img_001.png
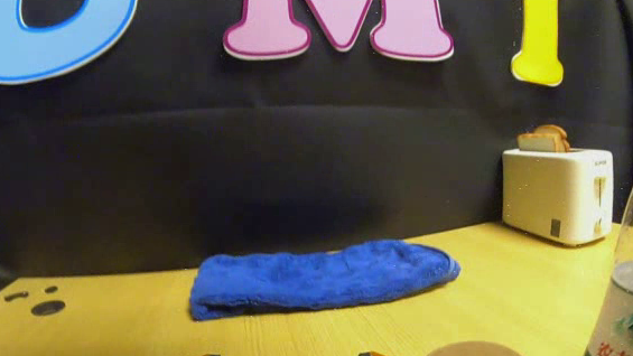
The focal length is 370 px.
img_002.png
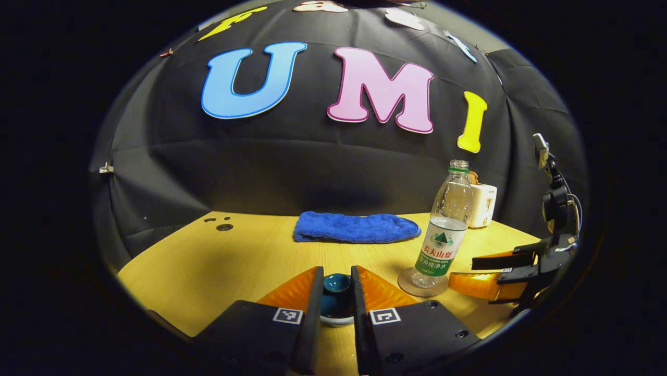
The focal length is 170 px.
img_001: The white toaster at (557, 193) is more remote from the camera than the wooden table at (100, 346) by 0.17 meters.
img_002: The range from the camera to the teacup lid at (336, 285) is 0.11 meters.
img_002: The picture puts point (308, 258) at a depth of 0.30 meters.
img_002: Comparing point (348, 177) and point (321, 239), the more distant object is point (348, 177).
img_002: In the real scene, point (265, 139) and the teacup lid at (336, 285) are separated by 0.41 meters, point to point.
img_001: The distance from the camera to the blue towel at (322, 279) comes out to 0.42 meters.
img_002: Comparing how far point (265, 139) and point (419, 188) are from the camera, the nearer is point (265, 139).
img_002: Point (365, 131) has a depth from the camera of 0.42 meters.
